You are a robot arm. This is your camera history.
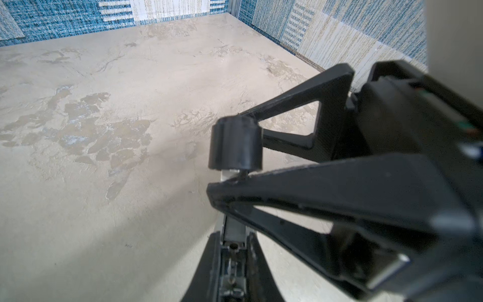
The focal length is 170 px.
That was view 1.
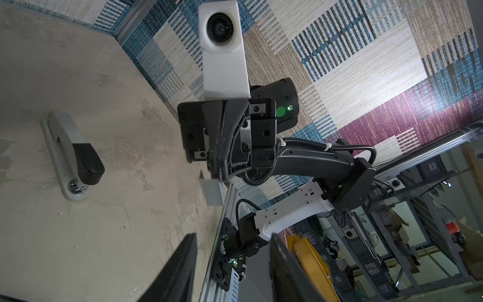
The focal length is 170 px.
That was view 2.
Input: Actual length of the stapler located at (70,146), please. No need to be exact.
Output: Roughly 145 mm at its longest.
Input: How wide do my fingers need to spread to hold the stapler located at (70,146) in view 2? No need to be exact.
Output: Around 71 mm, I'd say.
